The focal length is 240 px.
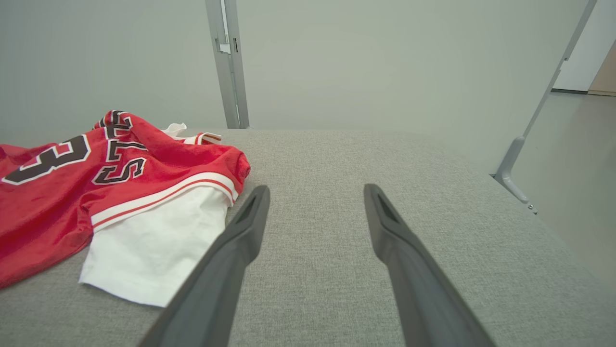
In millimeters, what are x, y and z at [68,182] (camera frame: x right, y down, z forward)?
(-247, 10, 235)

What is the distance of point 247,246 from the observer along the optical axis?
0.081m

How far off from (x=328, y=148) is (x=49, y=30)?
2.810ft

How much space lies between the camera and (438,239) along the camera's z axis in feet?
0.801

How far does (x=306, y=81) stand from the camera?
2.350 feet

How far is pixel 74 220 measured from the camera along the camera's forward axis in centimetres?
22.9

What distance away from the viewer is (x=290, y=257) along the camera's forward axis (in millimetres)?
219

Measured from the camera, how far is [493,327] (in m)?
0.178

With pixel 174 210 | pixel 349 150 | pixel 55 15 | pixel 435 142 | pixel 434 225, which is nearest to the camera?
pixel 174 210

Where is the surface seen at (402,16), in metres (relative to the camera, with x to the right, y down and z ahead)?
(0.253, -0.420, 0.624)

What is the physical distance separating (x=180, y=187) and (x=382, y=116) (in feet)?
2.262

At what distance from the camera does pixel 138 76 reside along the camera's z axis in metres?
0.687

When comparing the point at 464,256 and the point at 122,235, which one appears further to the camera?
the point at 464,256

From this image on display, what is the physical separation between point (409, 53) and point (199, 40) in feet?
1.933

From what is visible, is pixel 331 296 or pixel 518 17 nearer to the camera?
pixel 331 296

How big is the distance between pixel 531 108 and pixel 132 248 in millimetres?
1087

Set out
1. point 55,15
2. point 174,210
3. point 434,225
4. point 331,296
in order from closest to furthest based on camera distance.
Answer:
point 331,296 < point 174,210 < point 434,225 < point 55,15

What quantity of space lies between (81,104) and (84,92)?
48mm

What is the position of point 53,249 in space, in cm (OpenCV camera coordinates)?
(-22.6, 6.8, 20.0)

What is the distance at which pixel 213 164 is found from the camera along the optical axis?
243mm

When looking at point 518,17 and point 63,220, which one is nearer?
point 63,220

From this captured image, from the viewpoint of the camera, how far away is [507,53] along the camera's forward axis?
668 mm

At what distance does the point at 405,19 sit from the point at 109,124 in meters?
0.707
